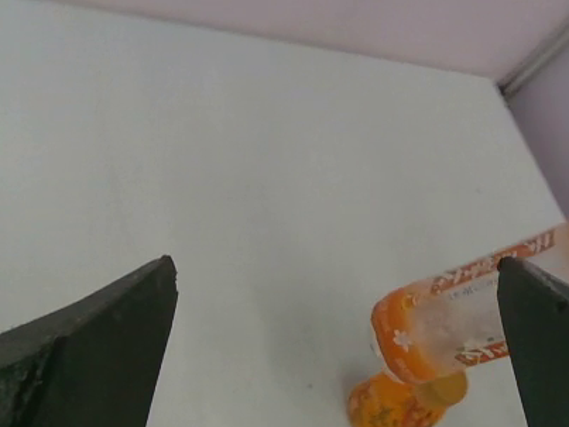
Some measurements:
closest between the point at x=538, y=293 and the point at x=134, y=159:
The point at x=538, y=293
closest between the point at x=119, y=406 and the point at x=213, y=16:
The point at x=119, y=406
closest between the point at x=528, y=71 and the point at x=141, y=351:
The point at x=141, y=351
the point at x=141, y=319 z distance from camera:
5.1 in
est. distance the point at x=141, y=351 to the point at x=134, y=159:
18.0 in
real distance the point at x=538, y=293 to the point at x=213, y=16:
26.1 in
